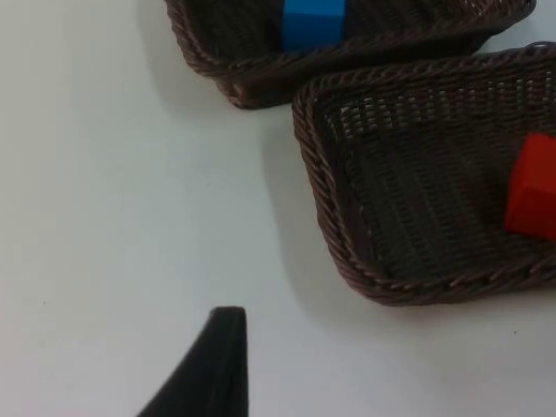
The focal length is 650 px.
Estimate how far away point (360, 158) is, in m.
0.501
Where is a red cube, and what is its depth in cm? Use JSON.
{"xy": [554, 188], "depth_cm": 41.9}
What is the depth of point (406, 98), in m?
0.498
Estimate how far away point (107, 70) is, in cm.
58.5
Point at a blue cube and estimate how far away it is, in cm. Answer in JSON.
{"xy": [314, 11], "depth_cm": 52.8}
